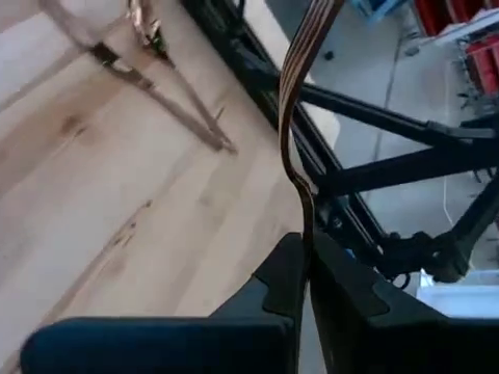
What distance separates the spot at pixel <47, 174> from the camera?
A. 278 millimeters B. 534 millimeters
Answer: A
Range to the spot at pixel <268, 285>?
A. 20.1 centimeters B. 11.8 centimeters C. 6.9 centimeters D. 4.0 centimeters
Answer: C
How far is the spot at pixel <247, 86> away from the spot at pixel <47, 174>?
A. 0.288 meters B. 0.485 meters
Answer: A
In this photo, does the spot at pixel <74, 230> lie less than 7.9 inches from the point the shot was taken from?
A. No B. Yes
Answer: A
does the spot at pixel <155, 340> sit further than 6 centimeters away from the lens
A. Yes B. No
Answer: B
